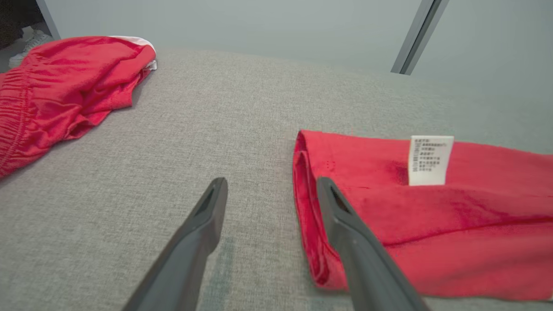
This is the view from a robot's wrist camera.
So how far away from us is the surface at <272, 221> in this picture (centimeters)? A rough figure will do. About 14cm.
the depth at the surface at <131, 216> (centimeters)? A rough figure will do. About 14cm.
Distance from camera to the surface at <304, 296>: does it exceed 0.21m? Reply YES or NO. NO.
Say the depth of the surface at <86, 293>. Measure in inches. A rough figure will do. About 4in.
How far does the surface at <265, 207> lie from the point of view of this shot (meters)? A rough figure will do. About 0.15m.
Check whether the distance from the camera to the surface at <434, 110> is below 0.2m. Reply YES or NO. NO.
